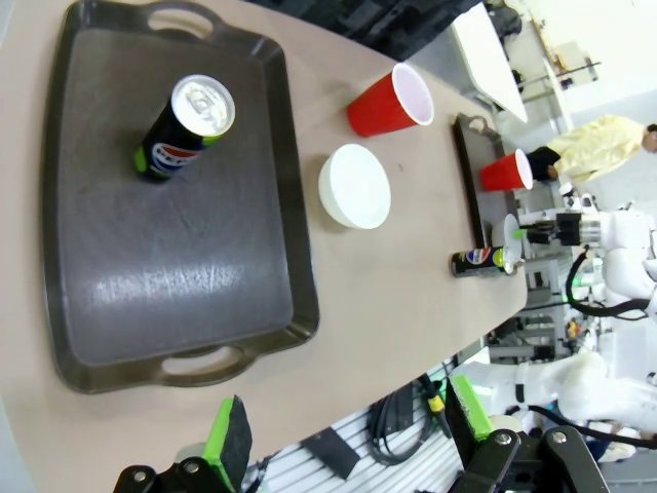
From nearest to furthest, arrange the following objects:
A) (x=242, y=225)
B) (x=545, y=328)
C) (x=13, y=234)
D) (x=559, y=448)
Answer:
(x=559, y=448), (x=13, y=234), (x=242, y=225), (x=545, y=328)

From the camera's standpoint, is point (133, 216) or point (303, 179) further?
point (303, 179)

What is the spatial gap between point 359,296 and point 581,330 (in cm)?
198.6

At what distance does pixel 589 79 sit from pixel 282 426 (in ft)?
11.153

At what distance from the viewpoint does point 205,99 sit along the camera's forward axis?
0.252 metres

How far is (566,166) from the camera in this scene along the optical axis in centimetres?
170.9

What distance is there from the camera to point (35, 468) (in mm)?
212

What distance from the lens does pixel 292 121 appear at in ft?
1.424

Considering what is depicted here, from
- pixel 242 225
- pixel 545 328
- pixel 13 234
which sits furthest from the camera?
pixel 545 328

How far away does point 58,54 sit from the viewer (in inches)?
10.12

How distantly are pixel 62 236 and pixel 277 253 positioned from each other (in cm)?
24.1

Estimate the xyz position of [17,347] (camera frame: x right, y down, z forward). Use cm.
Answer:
(-25.3, 7.8, 23.0)

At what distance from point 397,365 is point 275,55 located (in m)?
0.477

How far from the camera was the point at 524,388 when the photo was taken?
2.564 feet

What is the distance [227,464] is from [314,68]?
532 mm

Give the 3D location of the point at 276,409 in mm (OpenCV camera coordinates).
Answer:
(-53, 185, 418)

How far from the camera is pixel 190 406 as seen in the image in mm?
339

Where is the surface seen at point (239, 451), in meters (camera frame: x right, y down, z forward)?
(-0.027, 0.066, 0.111)

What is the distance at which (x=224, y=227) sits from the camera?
390 millimetres

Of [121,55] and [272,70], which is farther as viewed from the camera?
[272,70]

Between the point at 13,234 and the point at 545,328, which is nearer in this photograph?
the point at 13,234

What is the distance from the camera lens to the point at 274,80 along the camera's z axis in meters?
0.443

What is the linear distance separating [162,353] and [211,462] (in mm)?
269
